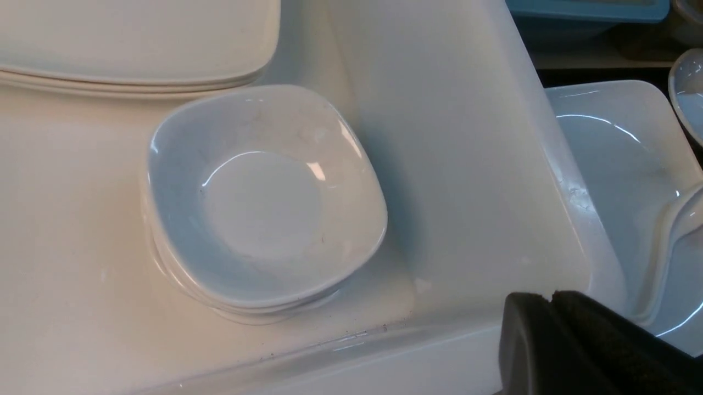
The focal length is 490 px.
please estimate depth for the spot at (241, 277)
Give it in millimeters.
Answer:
262 mm
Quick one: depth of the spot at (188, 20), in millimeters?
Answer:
336 mm
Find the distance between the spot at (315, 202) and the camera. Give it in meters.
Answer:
0.297 m
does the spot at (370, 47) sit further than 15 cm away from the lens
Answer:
yes
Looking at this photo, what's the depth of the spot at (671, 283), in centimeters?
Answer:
41.8 cm
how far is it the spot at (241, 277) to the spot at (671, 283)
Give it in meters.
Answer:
0.363 m
